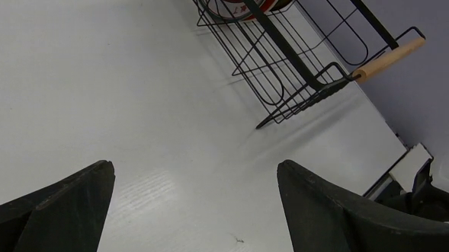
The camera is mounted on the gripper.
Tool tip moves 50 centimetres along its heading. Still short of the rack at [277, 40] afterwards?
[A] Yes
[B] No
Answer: B
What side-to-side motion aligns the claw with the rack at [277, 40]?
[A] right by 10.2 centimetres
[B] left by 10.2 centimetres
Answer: A
